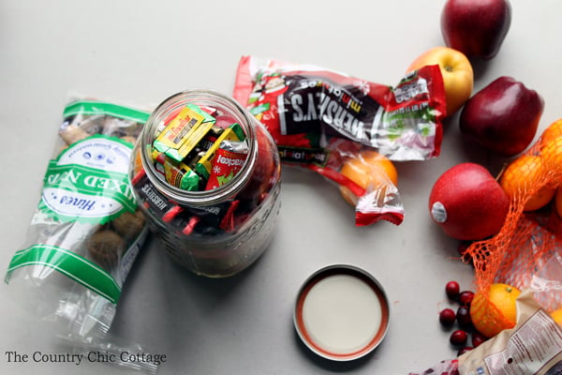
Could you tell me whether the glass mason jar @ (206,210) would fit into a gap 50 mm wide? Return JSON. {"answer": false}
How much jaw opening does the jar lid require? Give it in mm. Return JSON. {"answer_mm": 88}
Grasp planning: width of the bag of mixed nuts @ (83,222)? Give it in mm. Return JSON. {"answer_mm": 100}
How wide does the yellow apple @ (450,74) measure? Give it in mm. Return JSON. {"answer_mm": 60}
Would you mind estimating how wide the red apple @ (502,116) is? Give it in mm. Return JSON. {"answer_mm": 81}
need distance the red apple @ (502,116) to the bag of mixed nuts @ (83,222)
Give it in mm. Return JSON. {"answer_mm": 389}
